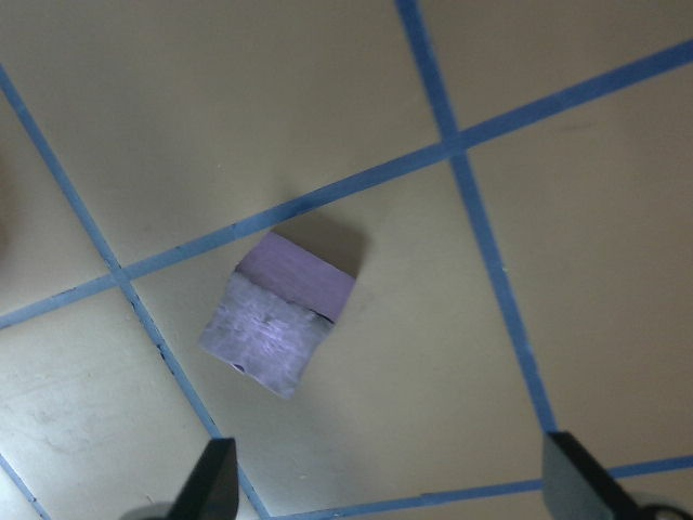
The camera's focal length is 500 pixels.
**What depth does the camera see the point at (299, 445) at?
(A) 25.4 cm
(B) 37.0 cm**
(B) 37.0 cm

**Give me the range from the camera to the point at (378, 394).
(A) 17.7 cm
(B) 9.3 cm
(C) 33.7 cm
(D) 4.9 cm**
(C) 33.7 cm

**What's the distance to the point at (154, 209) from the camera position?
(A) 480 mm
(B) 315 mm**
(B) 315 mm

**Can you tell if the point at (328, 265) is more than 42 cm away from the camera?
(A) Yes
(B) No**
(B) No

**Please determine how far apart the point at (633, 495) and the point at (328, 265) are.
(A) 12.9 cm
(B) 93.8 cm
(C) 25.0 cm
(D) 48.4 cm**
(C) 25.0 cm

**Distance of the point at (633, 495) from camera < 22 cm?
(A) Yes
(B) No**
(B) No

